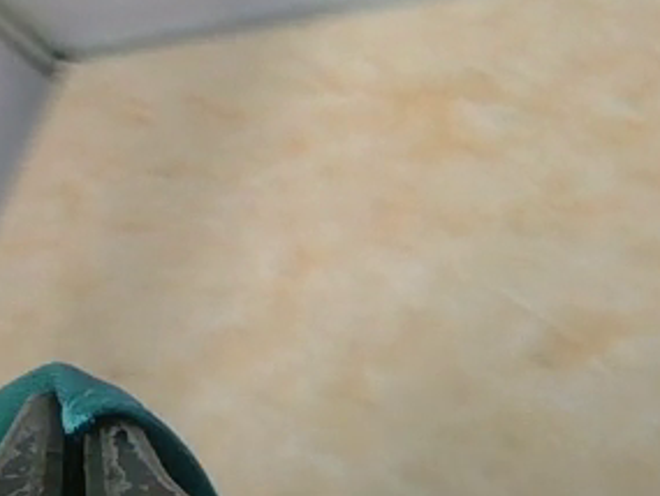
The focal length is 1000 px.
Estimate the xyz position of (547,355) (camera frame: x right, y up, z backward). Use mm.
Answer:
(111, -58, -566)

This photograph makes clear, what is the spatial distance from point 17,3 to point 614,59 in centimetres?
57.6

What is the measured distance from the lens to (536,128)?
0.643 m

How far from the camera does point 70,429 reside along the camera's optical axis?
119 millimetres

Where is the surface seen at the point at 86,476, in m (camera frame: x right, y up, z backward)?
(-0.027, -0.025, -0.107)

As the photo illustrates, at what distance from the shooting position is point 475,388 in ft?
1.887

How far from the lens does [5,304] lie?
2.749ft

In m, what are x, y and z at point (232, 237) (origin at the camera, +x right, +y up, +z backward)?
(-0.073, 0.007, -0.732)

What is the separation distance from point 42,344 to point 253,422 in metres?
0.237

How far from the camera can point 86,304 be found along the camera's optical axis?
2.559 feet

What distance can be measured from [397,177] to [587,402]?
205mm

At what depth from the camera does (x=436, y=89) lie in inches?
27.65

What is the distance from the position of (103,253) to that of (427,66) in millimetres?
291

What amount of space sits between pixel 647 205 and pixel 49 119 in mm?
579

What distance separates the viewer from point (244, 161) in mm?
766

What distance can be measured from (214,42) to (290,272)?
0.881ft

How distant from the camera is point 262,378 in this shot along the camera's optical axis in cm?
65.4

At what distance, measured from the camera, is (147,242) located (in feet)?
2.558
